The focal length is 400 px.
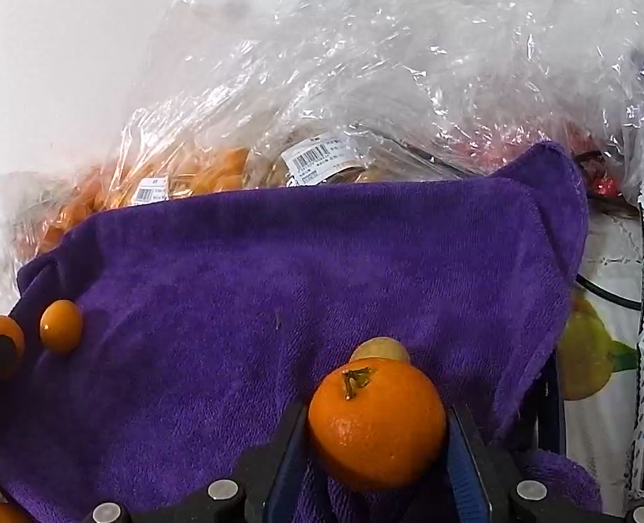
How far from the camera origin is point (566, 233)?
16.5 cm

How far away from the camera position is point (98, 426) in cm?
16.9

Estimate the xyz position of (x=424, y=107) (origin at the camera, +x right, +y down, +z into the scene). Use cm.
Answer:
(6.4, -10.4, 24.5)

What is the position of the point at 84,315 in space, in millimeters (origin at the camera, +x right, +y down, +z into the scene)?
(-171, 32, 247)

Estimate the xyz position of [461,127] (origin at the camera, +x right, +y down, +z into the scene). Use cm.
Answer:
(8.6, -8.8, 23.4)

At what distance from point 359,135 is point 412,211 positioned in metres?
0.068

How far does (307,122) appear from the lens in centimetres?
27.4

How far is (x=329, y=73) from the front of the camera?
10.85 inches

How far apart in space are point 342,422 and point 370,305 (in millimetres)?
94

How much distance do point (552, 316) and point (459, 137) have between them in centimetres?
15.1

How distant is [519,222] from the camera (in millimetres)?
172

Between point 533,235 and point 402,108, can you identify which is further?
point 402,108

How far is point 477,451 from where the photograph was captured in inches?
3.16

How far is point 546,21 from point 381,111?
0.122 meters

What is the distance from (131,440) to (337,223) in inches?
6.18

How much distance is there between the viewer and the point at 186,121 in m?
0.332

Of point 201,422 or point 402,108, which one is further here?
point 402,108

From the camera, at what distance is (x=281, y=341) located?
18.1cm

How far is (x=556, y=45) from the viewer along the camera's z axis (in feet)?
0.524

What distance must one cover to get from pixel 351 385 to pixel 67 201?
388 mm

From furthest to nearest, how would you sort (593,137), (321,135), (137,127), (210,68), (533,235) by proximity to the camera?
(137,127) > (210,68) > (321,135) > (593,137) > (533,235)

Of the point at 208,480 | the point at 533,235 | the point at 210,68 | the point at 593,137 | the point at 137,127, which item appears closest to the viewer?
the point at 208,480
